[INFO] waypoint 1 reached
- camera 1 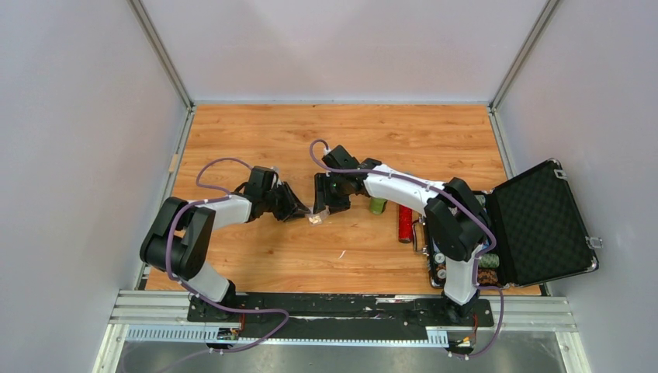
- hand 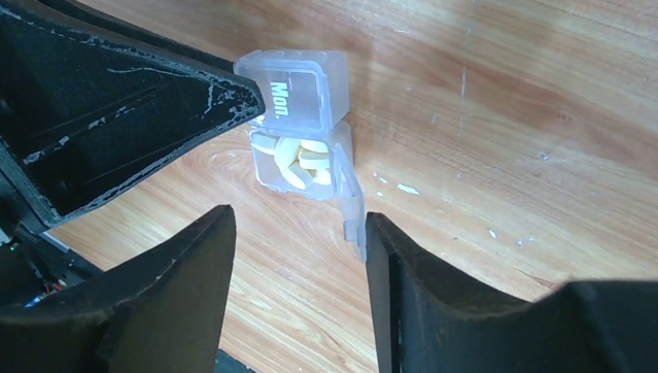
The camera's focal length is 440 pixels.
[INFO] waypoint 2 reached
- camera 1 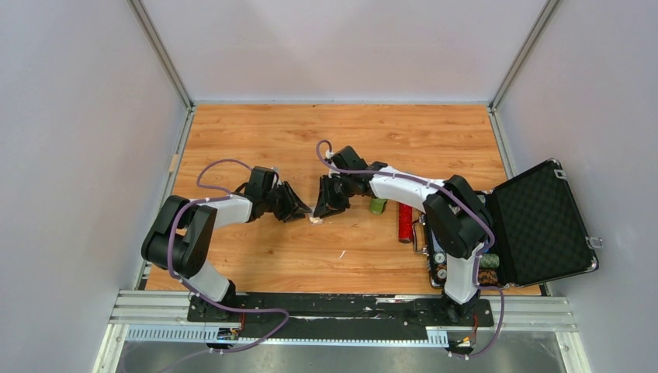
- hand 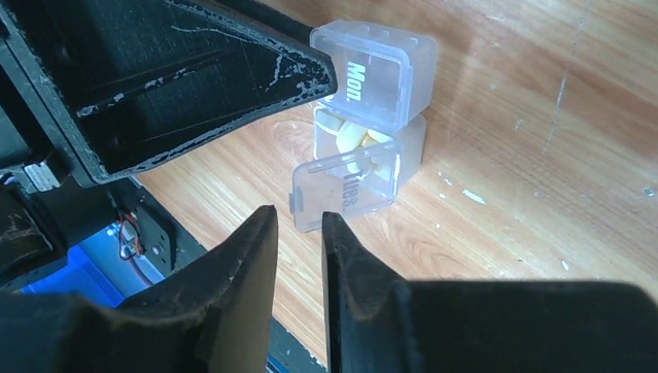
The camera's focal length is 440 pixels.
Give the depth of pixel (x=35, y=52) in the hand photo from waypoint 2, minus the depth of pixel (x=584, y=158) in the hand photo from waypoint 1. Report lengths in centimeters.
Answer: -4.1 centimeters.
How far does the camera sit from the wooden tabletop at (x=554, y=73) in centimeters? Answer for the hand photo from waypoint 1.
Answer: 14.1 centimeters.
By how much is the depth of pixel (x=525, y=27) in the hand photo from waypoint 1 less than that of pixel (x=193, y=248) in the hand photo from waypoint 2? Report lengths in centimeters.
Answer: 24.4 centimeters.
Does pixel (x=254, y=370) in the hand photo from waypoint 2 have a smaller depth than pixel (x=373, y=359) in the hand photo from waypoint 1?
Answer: Yep.
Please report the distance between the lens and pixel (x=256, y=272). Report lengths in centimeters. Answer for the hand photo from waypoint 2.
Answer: 11.6 centimeters.
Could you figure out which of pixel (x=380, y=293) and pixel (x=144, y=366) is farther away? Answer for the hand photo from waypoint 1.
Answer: Pixel (x=380, y=293).
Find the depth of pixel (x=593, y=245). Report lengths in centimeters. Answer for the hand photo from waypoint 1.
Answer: 16.6 centimeters.
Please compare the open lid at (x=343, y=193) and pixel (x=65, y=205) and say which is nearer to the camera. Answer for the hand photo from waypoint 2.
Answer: The open lid at (x=343, y=193).
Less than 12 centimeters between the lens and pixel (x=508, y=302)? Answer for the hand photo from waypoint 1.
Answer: Yep.
